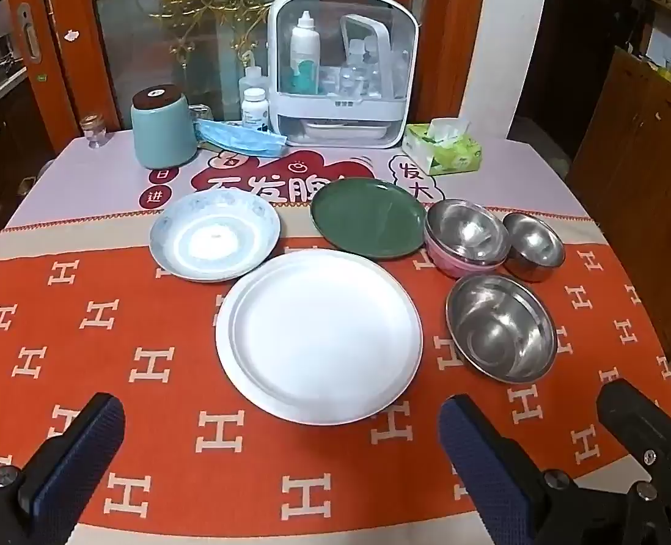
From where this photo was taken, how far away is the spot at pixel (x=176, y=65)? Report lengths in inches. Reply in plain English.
The depth of the spot at pixel (x=176, y=65) is 26.7 in.

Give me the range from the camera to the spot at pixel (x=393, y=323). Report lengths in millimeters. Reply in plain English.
The camera sees the spot at pixel (x=393, y=323) at a depth of 433 mm.

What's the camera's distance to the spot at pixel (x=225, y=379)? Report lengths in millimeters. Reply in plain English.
The estimated depth of the spot at pixel (x=225, y=379) from the camera is 372 mm.

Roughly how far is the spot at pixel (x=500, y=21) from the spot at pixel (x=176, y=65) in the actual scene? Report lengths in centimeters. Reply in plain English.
The distance of the spot at pixel (x=500, y=21) from the spot at pixel (x=176, y=65) is about 71.3 cm.

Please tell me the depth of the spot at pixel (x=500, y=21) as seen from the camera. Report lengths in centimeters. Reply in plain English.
The distance between the lens and the spot at pixel (x=500, y=21) is 62.6 cm.

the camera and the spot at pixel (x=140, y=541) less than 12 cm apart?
Nope.

